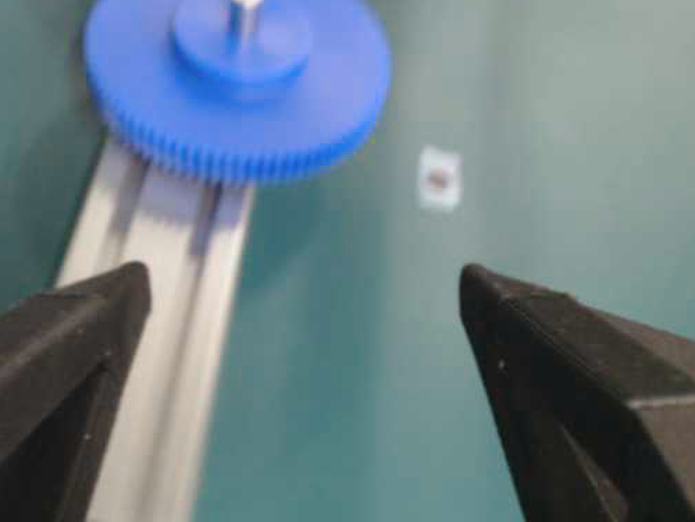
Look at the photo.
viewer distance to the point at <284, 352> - 328 mm
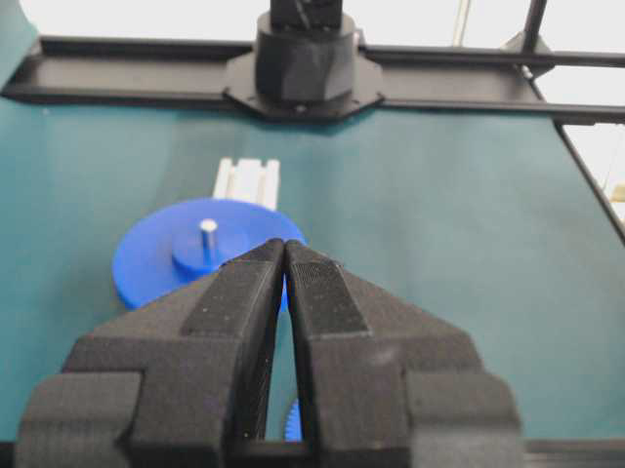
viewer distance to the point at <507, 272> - 558 mm
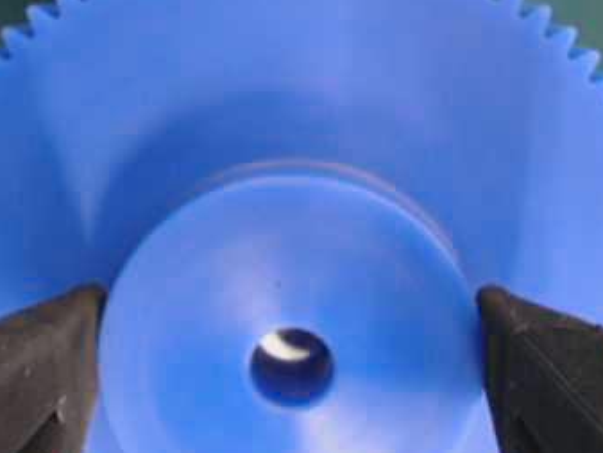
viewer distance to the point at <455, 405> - 158 mm
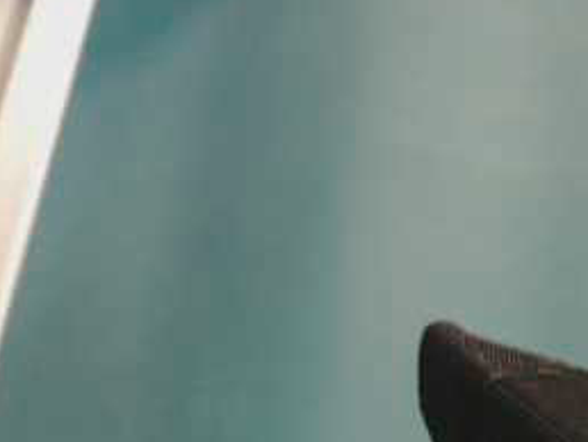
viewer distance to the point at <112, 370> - 253 mm
